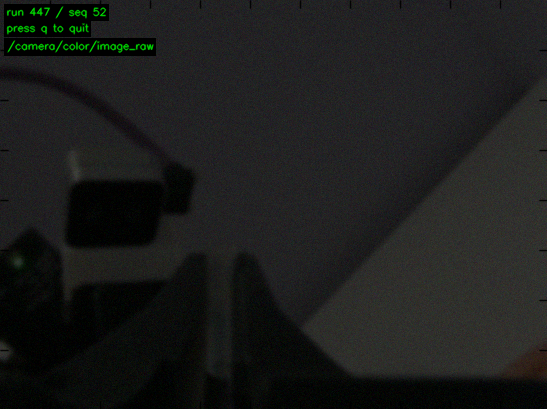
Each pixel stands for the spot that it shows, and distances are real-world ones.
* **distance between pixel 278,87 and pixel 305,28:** 94 mm
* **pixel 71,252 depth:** 262 mm
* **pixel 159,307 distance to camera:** 106 mm
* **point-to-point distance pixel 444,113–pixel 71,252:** 788 mm
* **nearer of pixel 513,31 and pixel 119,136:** pixel 119,136
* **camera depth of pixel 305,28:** 863 mm
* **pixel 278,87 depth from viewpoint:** 856 mm
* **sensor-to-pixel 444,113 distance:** 948 mm
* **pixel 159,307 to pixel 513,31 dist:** 926 mm
